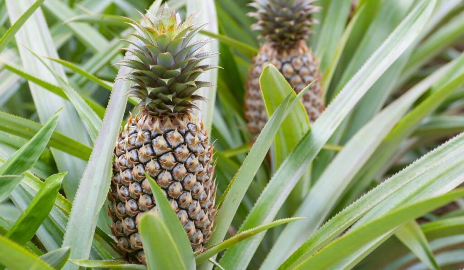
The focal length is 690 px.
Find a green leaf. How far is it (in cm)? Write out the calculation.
Location: (249, 169)
Edge pixels: (209, 243), (307, 87)
Span in the image = sqrt((307 - 209)**2 + (243 - 87)**2) = 184 px
True span ~ 22.7 cm
Depth = focal length * true span / span in the image = 690 * 22.7 / 184 = 85.1 cm
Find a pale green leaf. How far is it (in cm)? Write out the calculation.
Location: (239, 238)
Edge pixels: (195, 258), (303, 217)
Span in the image = sqrt((303 - 195)**2 + (258 - 217)**2) = 116 px
True span ~ 13.0 cm
Depth = focal length * true span / span in the image = 690 * 13.0 / 116 = 77.3 cm
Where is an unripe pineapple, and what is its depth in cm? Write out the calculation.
Location: (163, 135)
Edge pixels: (145, 262), (169, 10)
Span in the image = sqrt((169 - 145)**2 + (262 - 10)**2) = 253 px
True span ~ 29.9 cm
Depth = focal length * true span / span in the image = 690 * 29.9 / 253 = 81.5 cm
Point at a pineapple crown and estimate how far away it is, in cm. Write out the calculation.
Location: (166, 63)
Edge pixels: (165, 5), (168, 115)
Span in the image = sqrt((168 - 165)**2 + (115 - 5)**2) = 110 px
True span ~ 12.9 cm
Depth = focal length * true span / span in the image = 690 * 12.9 / 110 = 80.9 cm
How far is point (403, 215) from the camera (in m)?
0.66
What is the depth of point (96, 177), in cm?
79.2
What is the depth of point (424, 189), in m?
0.82
